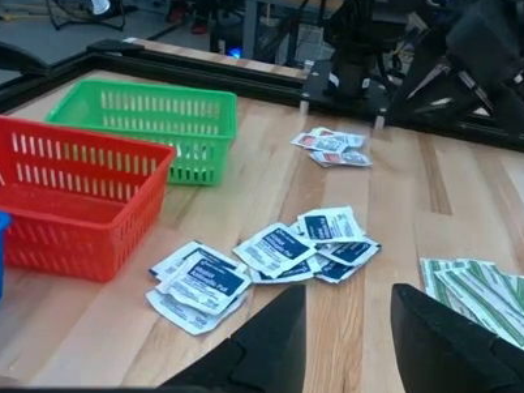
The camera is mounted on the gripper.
Lateral offset direction of the white packet at (276, 248) relative to the TCP: left or right? Left
Give the straight-line distance between the green basket at (177, 116) and the tool tip. 40.0 cm
what's the forward distance to the white packet at (276, 248) from the fingertips along the approach axis 21.1 cm
